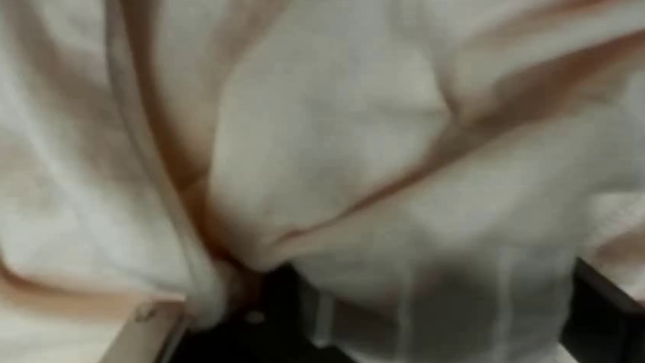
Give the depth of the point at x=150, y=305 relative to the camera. 0.116 m
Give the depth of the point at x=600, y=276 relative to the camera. 0.139 m
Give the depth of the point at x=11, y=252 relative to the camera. 0.134 m
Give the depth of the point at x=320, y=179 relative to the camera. 0.125 m
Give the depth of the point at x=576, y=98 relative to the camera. 0.125 m
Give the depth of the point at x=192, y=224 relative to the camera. 0.127 m
